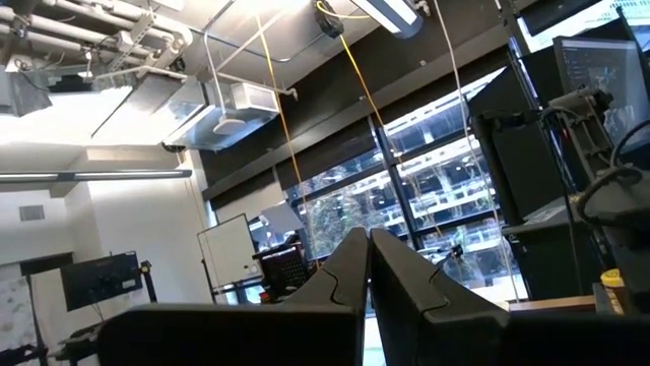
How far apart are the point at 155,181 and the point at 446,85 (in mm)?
3820

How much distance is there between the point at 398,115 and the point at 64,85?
123.33 inches

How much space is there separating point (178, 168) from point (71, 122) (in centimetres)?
147.1

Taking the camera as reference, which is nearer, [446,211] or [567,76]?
[567,76]

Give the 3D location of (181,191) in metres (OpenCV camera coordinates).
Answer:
(-2.077, 0.074, 4.644)

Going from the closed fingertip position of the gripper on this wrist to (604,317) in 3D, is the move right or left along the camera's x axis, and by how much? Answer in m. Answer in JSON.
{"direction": "right", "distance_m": 0.019}

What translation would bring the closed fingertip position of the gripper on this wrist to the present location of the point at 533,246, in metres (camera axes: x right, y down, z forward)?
(0.641, 0.171, 0.922)

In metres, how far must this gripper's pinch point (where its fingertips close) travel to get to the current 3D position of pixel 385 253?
0.026

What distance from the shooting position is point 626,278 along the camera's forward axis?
339mm

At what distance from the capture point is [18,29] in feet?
7.337

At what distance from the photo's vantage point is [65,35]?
2421 mm

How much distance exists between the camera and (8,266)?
3.436 metres

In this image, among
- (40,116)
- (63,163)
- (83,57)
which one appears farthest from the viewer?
(63,163)

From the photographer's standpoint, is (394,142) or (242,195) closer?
(394,142)

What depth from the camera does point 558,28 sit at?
3.012 m

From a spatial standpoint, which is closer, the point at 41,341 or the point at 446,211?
the point at 41,341

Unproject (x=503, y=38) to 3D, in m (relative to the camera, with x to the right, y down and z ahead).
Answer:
(1.693, -1.431, 3.146)

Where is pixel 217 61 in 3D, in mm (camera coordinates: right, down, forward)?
(-1131, -1283, 3364)

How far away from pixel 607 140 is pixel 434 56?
3.230 m

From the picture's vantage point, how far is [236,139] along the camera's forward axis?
4.465 meters

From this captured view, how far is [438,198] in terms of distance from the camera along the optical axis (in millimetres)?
3465

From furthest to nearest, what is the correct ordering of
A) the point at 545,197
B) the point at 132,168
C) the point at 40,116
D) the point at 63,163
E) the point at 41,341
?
the point at 132,168, the point at 63,163, the point at 40,116, the point at 41,341, the point at 545,197

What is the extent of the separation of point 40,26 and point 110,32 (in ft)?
1.379

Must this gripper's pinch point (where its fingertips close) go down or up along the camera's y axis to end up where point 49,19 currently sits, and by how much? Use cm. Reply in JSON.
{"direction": "up", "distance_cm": 120.9}

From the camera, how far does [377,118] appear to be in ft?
12.229

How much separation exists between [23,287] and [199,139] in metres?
2.337

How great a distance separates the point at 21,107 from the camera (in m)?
2.653
